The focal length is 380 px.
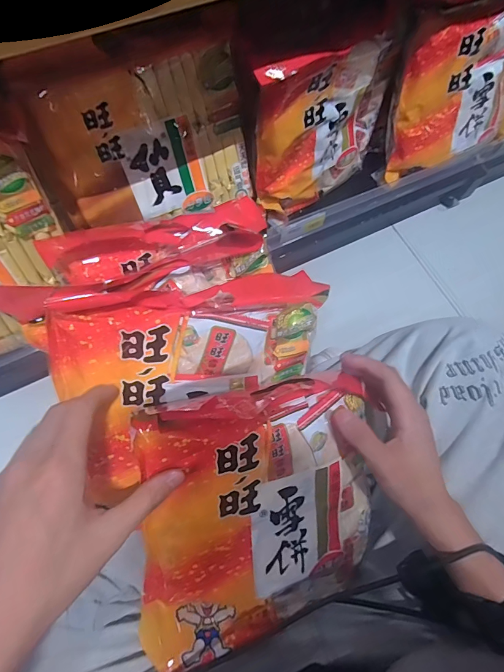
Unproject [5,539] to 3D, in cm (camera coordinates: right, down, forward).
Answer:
(-13.5, 11.1, 20.8)

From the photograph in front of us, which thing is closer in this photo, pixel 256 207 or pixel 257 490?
pixel 257 490

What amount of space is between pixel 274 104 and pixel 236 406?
36.2 centimetres

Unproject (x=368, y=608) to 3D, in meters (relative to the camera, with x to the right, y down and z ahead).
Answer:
(0.125, 0.292, 0.408)

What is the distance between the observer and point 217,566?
0.336m

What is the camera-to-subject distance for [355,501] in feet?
1.288

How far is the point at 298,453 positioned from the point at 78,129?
419mm

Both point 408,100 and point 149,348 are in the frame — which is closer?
point 149,348

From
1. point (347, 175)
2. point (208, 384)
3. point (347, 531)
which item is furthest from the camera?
point (347, 175)

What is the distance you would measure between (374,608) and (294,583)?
116mm

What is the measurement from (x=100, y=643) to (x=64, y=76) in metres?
0.549

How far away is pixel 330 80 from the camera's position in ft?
1.508

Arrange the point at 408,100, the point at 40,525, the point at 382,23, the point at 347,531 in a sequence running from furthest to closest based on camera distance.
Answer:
the point at 408,100 > the point at 382,23 > the point at 347,531 > the point at 40,525

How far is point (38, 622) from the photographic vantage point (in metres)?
0.198

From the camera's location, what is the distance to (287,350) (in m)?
0.377

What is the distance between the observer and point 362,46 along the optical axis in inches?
17.83

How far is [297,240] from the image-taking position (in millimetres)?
596

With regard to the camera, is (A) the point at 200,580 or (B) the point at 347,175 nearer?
(A) the point at 200,580

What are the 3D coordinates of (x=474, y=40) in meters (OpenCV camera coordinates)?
(0.290, -0.384, 0.495)

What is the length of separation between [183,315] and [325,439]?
6.74 inches

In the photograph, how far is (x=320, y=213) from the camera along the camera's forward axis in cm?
58.5

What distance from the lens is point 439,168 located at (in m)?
0.627

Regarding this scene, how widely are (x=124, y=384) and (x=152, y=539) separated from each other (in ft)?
0.418
